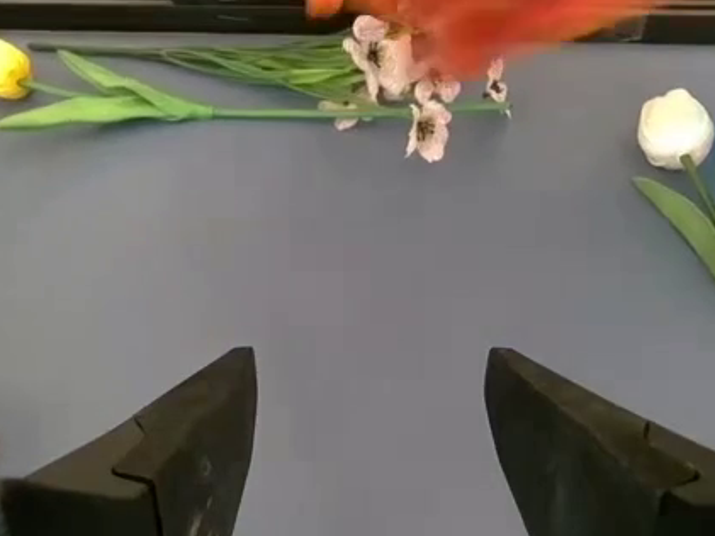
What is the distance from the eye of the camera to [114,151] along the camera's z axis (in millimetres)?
301

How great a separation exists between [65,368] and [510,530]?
186mm

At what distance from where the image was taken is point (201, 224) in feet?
0.889

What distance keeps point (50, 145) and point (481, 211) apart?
24.3cm

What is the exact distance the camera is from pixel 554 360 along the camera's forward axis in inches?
9.18

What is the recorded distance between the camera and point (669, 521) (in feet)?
0.195

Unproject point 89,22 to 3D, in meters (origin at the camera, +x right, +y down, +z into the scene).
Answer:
(-0.188, -0.172, 0.373)

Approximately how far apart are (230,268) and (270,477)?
9.9 centimetres

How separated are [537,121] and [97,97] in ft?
0.851

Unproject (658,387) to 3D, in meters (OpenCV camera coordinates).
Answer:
(0.121, 0.049, 0.228)

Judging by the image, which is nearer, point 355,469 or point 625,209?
point 355,469

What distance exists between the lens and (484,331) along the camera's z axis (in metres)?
0.240

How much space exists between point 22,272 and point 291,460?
0.523ft

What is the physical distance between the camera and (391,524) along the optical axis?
0.192 m

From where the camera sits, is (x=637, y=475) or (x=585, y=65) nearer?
(x=637, y=475)

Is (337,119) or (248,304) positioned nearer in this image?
(248,304)

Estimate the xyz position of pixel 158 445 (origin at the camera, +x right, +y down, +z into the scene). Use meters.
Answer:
(-0.024, 0.021, 0.063)

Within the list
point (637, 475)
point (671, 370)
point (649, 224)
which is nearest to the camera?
point (637, 475)

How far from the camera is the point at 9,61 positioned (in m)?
0.313

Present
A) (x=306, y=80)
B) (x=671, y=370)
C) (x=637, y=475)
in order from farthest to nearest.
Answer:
(x=306, y=80) > (x=671, y=370) > (x=637, y=475)

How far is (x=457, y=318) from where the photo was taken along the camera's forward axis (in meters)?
0.244

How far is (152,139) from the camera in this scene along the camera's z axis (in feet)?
1.009

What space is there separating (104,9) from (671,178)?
1.216 ft
